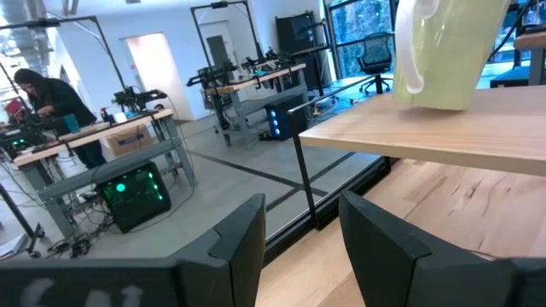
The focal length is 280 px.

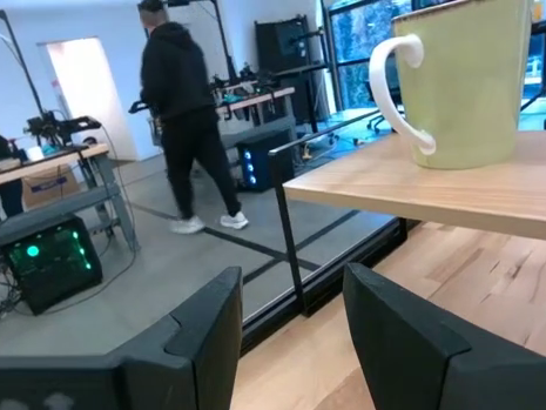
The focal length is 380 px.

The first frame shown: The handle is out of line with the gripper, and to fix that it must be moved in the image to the left.
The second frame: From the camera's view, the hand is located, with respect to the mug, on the left.
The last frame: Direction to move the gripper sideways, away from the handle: left.
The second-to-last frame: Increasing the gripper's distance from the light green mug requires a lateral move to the left.
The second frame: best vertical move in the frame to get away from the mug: down
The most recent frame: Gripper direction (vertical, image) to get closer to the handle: up.
